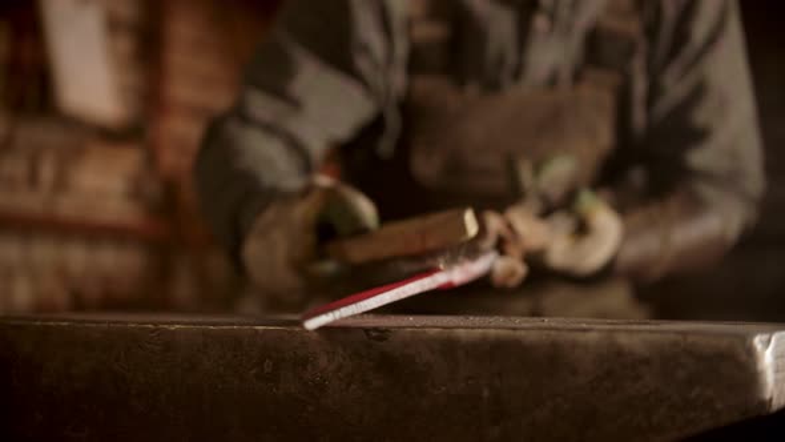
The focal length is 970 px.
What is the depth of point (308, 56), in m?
1.29
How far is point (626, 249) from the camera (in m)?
1.25
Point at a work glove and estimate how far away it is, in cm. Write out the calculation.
Position in the image: (302, 236)
Opposite edges: (252, 281), (358, 191)
Span in the image = √((358 − 252)² + (281 − 191)²) = 139 px
True span ≈ 15.2 cm
Distance = focal length × true span ÷ span in the image = 970 × 15.2 ÷ 139 = 106.1 cm
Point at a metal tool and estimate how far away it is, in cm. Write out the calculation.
Position in the image: (402, 289)
Opposite edges: (302, 321), (498, 254)
Span in the image = √((498 − 302)² + (321 − 254)²) = 207 px
True span ≈ 16.1 cm
Distance = focal length × true span ÷ span in the image = 970 × 16.1 ÷ 207 = 75.4 cm
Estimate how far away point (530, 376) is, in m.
0.68
